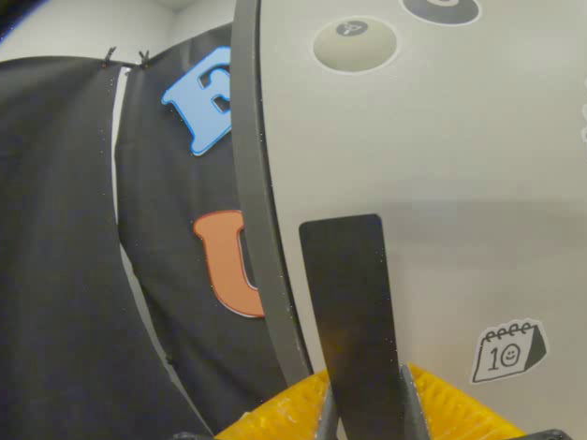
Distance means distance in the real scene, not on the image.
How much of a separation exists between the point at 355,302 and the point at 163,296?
2.870 feet

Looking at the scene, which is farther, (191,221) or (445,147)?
(191,221)

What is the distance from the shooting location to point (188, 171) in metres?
0.819

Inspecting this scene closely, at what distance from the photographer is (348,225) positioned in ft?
0.373

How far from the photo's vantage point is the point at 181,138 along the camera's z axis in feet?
2.720

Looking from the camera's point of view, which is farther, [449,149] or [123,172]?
[123,172]

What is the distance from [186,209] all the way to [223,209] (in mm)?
124

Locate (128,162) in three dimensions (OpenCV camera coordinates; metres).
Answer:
(-0.564, -0.231, 0.883)

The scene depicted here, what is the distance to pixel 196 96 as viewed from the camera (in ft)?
2.669

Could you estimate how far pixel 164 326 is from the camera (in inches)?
33.23

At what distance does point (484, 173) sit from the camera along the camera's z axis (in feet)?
0.397

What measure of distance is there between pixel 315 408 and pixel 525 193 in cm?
14.7

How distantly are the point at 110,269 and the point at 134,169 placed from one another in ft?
1.173

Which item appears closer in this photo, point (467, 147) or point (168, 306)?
point (467, 147)

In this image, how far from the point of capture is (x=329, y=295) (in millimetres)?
117

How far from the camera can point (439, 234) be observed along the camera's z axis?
129mm

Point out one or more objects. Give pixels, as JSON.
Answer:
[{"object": "shoe cabinet door", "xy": [502, 219]}, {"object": "pale wall", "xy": [80, 22]}]

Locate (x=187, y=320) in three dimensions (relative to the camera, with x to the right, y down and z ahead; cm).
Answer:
(-33.2, 32.7, 81.9)
